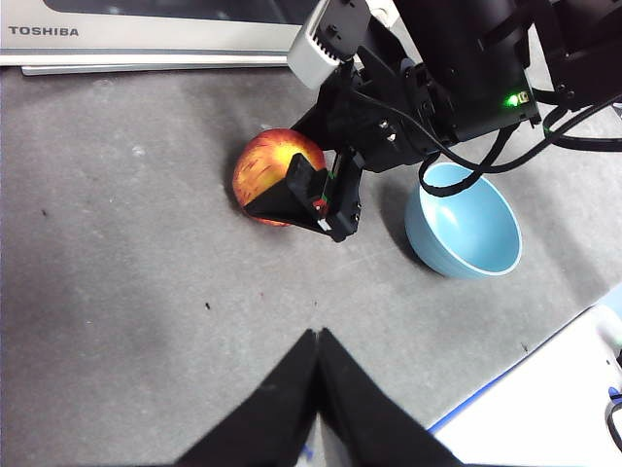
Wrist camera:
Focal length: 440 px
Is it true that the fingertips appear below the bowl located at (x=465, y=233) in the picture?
Yes.
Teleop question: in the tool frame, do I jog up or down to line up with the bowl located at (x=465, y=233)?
In gripper coordinates, pointing straight at the bowl located at (x=465, y=233) requires the gripper to move down.
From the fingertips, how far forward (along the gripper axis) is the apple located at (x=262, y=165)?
21.7 cm more.
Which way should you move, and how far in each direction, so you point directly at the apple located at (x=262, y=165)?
4.2 cm left and 0.4 cm up should do it.
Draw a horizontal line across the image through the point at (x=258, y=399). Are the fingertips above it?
Yes.
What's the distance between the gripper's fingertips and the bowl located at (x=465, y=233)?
roughly 38.2 cm
